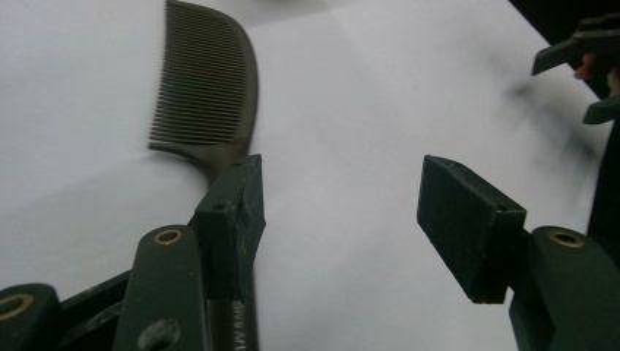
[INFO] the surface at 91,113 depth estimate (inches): 6
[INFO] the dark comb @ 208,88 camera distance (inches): 7
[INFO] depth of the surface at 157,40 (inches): 7
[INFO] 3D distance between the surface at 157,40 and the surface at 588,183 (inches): 17
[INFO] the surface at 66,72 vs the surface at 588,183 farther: surface at 588,183
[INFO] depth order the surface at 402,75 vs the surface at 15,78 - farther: surface at 402,75
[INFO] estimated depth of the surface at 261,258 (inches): 6
